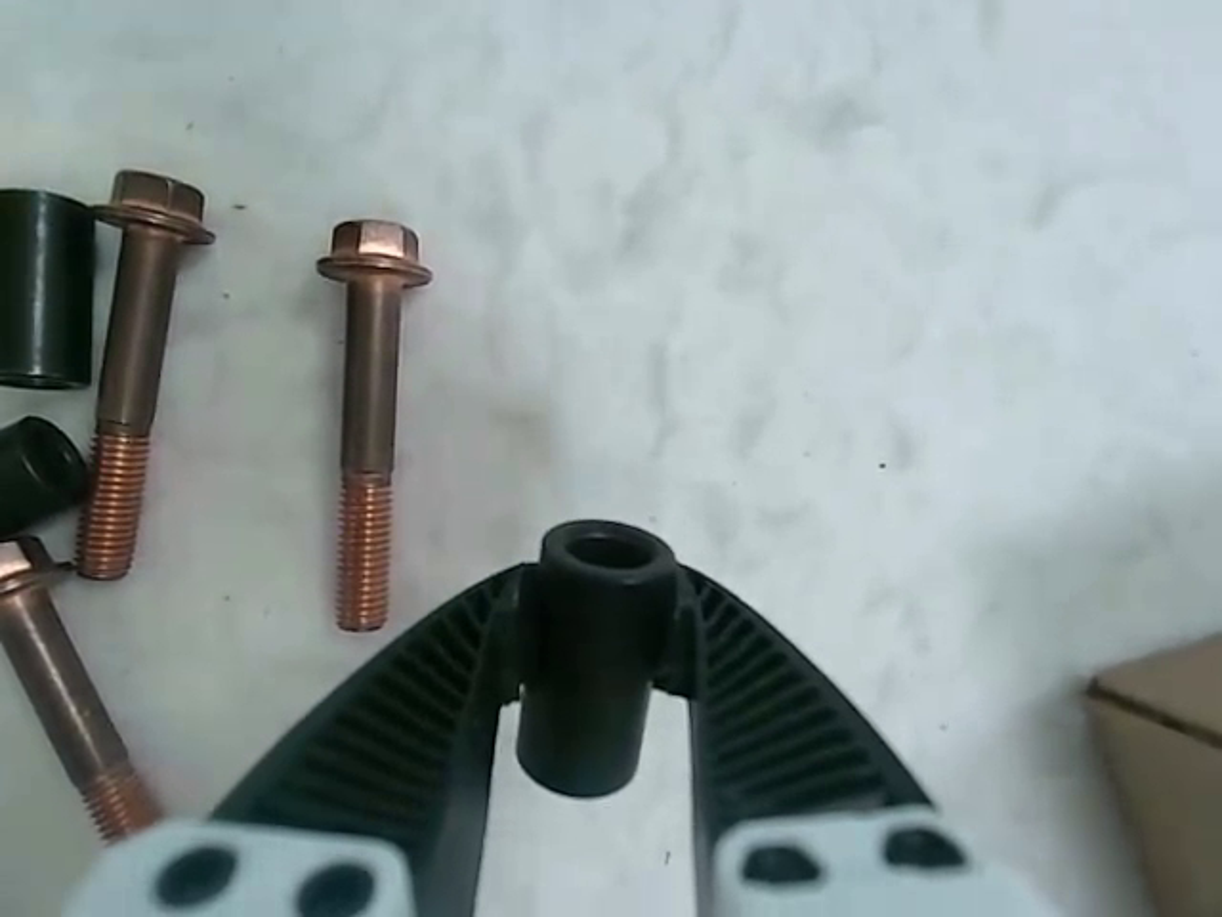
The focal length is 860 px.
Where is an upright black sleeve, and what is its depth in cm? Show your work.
Pixel: (598, 660)
Endpoints: (607, 522), (607, 795)
Size in the image = 795 - 522 = 273 px
Real size: about 4.0 cm
Distance = focal length * real size / size in the image = 860 * 4.0 / 273 = 12.6 cm
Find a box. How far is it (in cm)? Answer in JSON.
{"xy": [1163, 765], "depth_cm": 14.0}
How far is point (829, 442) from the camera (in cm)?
16.3
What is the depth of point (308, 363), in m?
0.163
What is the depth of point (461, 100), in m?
0.166
